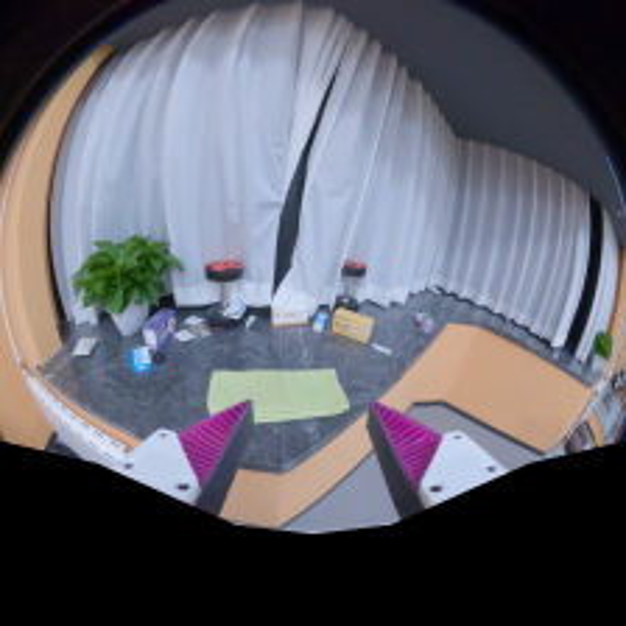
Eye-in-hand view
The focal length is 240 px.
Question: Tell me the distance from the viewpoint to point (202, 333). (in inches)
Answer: 36.8 inches

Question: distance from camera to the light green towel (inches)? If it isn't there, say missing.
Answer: 26.4 inches

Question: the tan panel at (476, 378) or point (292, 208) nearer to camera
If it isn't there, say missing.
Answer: point (292, 208)

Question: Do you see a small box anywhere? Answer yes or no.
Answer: yes

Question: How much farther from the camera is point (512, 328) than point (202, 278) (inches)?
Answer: 21.0 inches

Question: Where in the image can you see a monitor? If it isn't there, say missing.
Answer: missing

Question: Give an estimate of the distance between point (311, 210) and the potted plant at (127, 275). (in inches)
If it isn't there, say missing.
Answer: 30.4 inches

